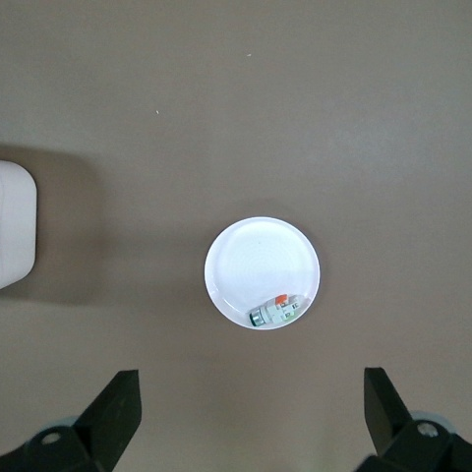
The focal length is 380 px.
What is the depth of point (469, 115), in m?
0.577
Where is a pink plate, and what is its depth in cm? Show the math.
Pixel: (261, 258)
Endpoints: (236, 222), (287, 324)
Apparent size = √((287 - 236)² + (324 - 222)²) = 114 px
True size ≈ 18.1 cm
Distance from the camera = focal length · true size / apparent size = 380 · 18.1 / 114 = 60.3 cm
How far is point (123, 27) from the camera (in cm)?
58.0
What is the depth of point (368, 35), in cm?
56.8
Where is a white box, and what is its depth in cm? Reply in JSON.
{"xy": [5, 222], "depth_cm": 53.0}
